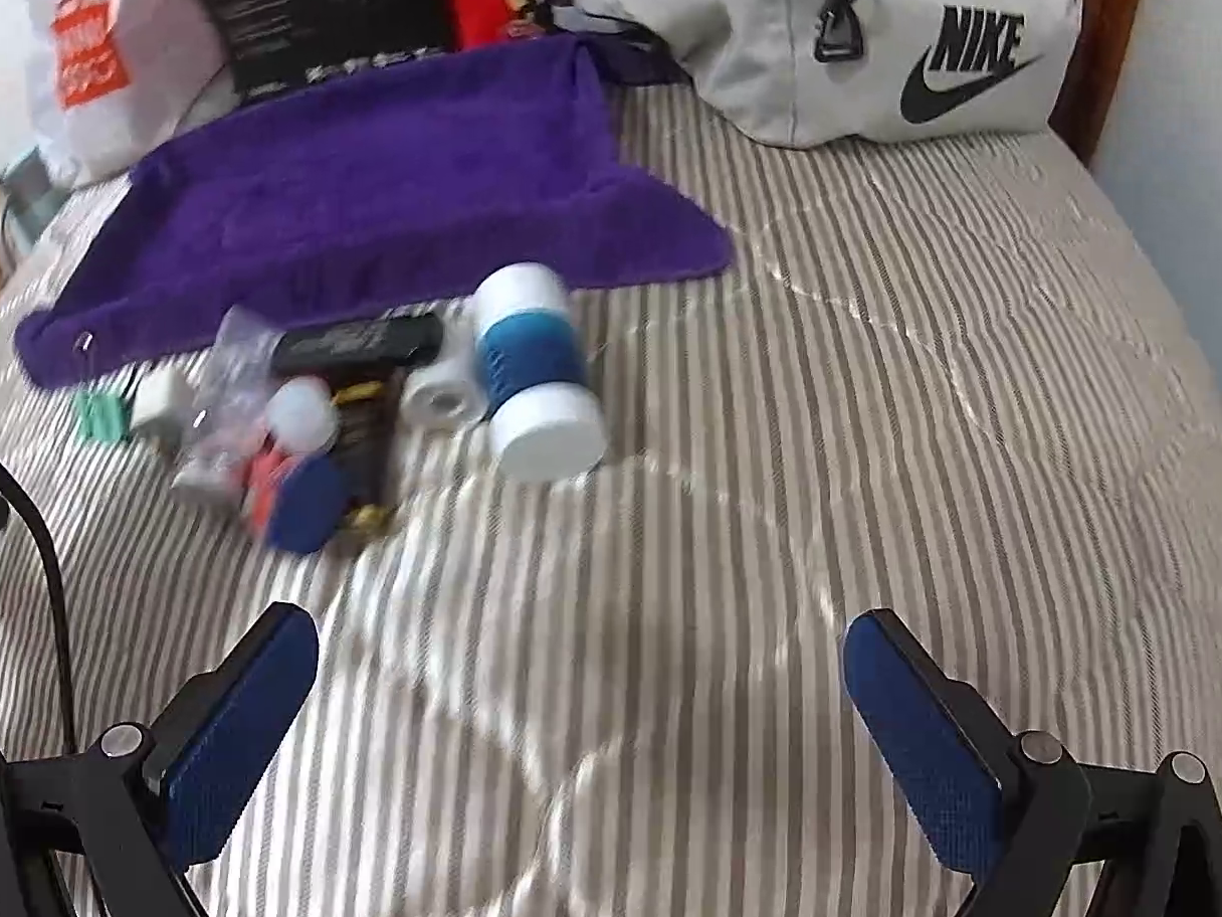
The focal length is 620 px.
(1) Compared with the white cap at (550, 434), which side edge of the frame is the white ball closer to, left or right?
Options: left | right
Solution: left
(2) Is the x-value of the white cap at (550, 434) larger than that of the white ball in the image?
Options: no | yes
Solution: yes
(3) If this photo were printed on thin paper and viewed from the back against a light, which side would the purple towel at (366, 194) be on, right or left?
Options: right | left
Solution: right
